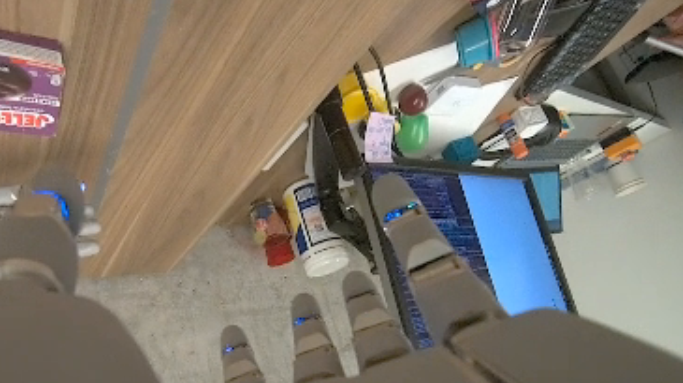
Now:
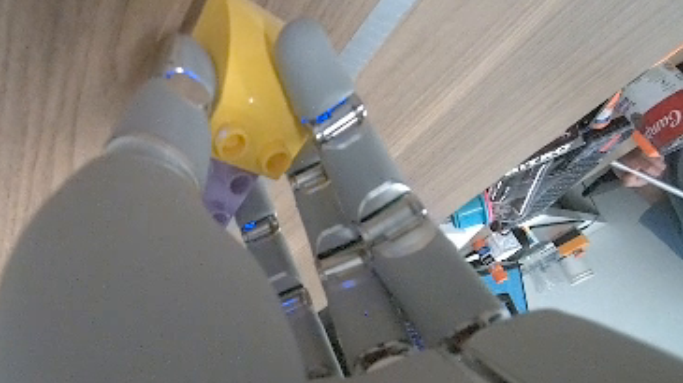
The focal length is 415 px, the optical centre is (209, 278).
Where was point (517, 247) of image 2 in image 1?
[544, 123]
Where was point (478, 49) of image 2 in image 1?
out of view
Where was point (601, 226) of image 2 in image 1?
[661, 133]
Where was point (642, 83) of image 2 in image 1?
out of view
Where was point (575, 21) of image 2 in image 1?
out of view
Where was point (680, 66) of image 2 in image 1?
out of view
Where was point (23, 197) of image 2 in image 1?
out of view
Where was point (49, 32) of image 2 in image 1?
out of view
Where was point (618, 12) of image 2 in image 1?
out of view
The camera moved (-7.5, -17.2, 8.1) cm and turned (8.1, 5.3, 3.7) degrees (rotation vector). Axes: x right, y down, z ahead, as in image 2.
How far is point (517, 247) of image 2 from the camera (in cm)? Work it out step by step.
Same point in image 1: (544, 123)
Lens distortion: small, but non-square pixels can throw off triangulation
Estimated depth ≈ 102.0 cm
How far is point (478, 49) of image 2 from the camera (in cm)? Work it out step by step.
Same point in image 1: out of view, so can't triangulate
Estimated depth ≈ 21.6 cm
